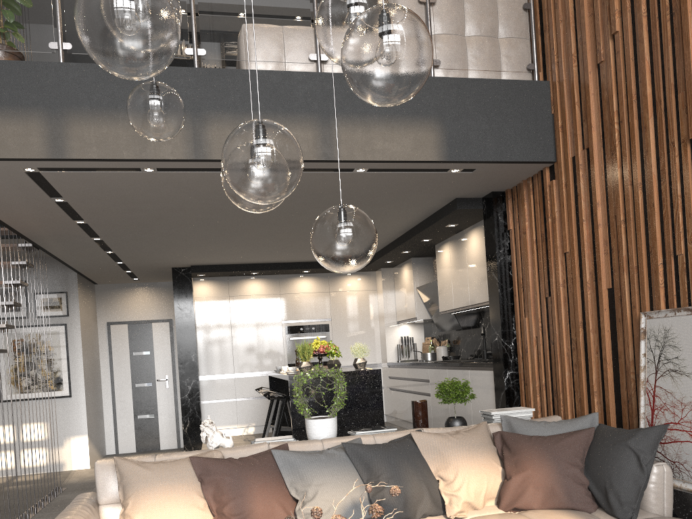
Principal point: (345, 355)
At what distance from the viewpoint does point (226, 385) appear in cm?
851

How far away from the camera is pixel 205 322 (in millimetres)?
8461

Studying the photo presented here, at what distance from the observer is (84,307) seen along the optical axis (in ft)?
27.3

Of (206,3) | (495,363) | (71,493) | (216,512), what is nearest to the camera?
(216,512)

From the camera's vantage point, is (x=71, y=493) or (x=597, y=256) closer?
(x=597, y=256)

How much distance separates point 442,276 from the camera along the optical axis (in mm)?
6913

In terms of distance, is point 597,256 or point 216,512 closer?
point 216,512

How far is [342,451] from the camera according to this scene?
3392mm

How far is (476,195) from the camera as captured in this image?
5.25m

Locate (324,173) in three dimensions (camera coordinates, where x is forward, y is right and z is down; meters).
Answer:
(4.32, -0.16, -1.33)

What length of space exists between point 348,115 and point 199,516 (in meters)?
2.79

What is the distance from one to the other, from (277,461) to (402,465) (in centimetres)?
70

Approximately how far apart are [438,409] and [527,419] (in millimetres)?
2673

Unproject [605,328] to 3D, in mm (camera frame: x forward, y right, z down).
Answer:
(3940, 1726, -185)

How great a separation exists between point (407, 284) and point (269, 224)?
2833 millimetres

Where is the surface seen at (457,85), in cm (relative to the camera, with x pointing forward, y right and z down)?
(424, 80, -194)

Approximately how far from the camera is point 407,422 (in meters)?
8.05

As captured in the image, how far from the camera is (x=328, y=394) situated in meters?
5.63

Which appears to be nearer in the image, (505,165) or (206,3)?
(206,3)

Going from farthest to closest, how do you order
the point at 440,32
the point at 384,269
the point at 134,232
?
1. the point at 384,269
2. the point at 134,232
3. the point at 440,32

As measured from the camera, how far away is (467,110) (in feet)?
14.0

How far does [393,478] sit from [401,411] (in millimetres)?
5004

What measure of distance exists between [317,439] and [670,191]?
98.5 inches
